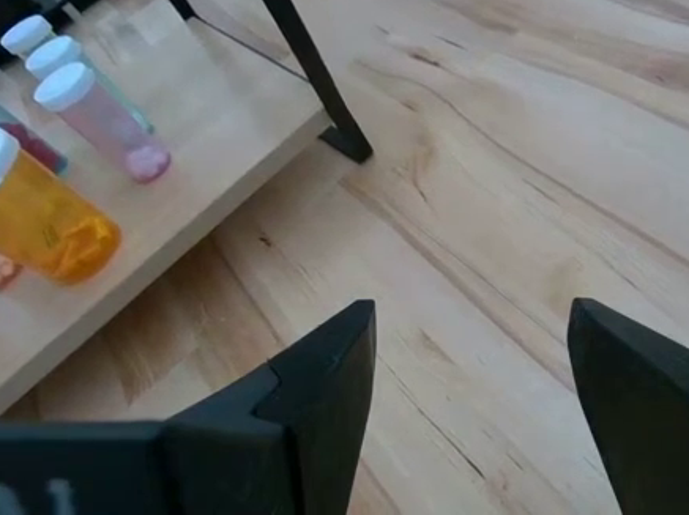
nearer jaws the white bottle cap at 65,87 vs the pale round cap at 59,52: the white bottle cap
